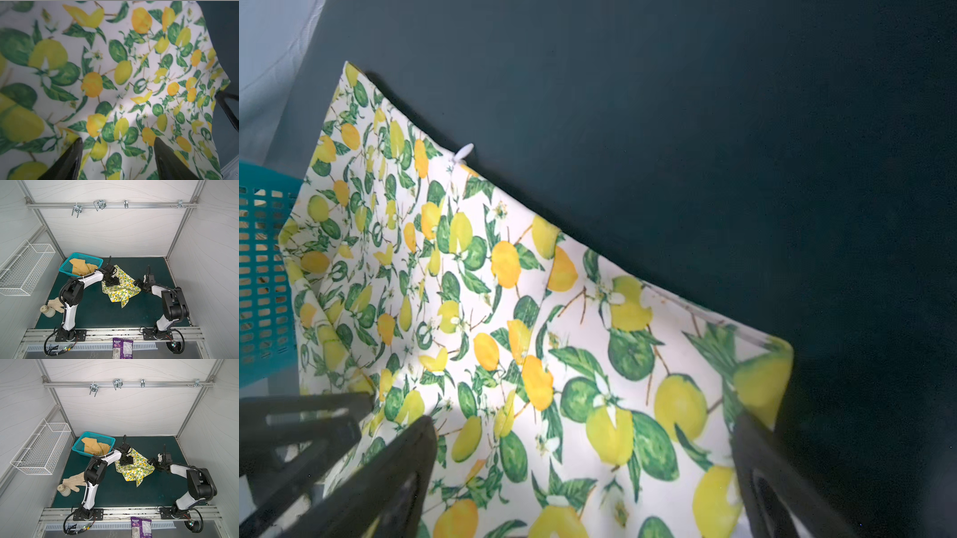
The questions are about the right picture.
Estimate depth: the spot at pixel <267, 339>.
A: 30.5 cm
B: 15.5 cm
C: 7.9 cm
D: 4.0 cm

A

Is it the spot at pixel <407, 160> or the spot at pixel <242, 468> that's farther from the camera?
A: the spot at pixel <407, 160>
B: the spot at pixel <242, 468>

A

Tell me how far into the scene the printed skirt @ <513, 326> sits, measured from the camera.
A: 15.3 cm
B: 27.1 cm

A

What's the distance from my viewpoint to the spot at pixel <650, 358>?
A: 65.6 cm
B: 20.4 cm
C: 11.4 cm
D: 36.6 cm

C

Looking at this photo, what's the depth of the spot at pixel <861, 131>?
A: 8.5 cm
B: 13.8 cm

A

the camera and the spot at pixel <753, 313> less than 8 cm apart?
A: No
B: Yes

A

Estimate how far the spot at pixel <407, 160> lies from the printed skirt @ <513, 326> in the physical scene.
A: 3.1 cm
B: 6.6 cm
C: 14.0 cm
D: 1.5 cm

C

Looking at this photo, what's the depth of the spot at pixel <868, 61>?
A: 15.2 cm
B: 27.5 cm
C: 8.4 cm

C

